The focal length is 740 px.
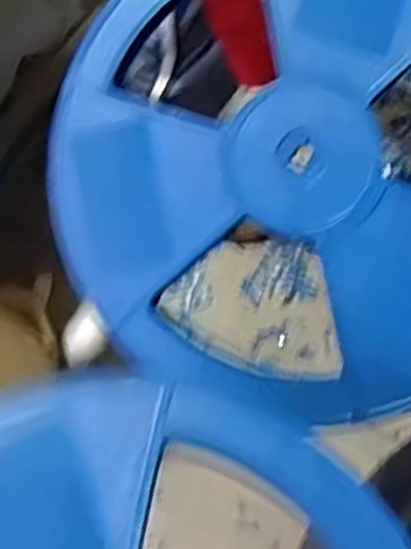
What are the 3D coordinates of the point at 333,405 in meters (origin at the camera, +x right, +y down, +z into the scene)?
(0.078, 0.078, 0.460)

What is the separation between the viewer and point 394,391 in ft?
1.49

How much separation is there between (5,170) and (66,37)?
0.29 meters

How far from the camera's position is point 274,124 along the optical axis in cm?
45.1

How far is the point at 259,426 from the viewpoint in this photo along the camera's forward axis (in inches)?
15.87

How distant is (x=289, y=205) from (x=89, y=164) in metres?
0.13

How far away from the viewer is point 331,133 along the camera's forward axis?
1.452 feet

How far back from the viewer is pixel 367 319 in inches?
17.96

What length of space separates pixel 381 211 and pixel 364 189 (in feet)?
0.06

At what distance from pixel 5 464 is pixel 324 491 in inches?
6.15

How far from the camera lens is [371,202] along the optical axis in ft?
1.45

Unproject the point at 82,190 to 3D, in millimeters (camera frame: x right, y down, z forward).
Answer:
(-78, -56, 492)

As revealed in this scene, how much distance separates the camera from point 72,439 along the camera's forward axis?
1.320 ft

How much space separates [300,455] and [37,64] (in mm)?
1290

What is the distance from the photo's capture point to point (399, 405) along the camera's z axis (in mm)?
455

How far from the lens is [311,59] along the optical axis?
1.477ft

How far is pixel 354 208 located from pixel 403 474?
12.69 inches

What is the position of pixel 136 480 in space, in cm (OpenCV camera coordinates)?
(-3.1, 9.8, 39.4)
